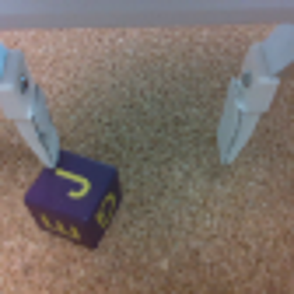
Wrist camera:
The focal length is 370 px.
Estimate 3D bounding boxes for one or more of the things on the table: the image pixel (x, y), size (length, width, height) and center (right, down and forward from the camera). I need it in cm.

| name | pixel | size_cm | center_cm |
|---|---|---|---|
| purple letter cube | [78, 197] | [3.6, 3.5, 3.5] | [-3.6, 2.9, 19.7] |

